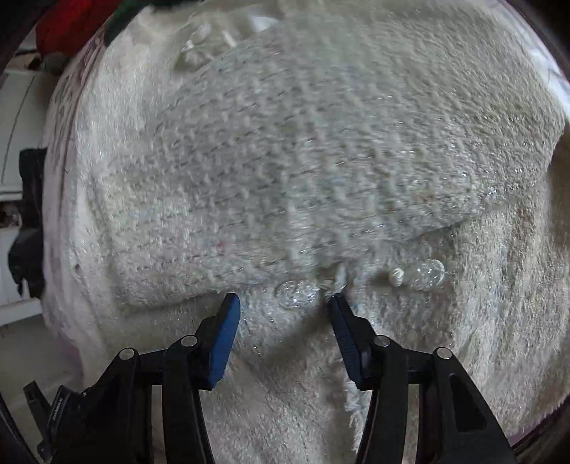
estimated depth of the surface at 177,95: 104 millimeters
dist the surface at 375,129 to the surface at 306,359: 117 millimeters
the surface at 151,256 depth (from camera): 115 millimeters
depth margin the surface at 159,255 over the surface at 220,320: 27 millimeters
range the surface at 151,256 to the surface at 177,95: 103 millimeters
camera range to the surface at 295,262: 103 millimeters
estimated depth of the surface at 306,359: 103 millimeters
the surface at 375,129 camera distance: 82 millimeters
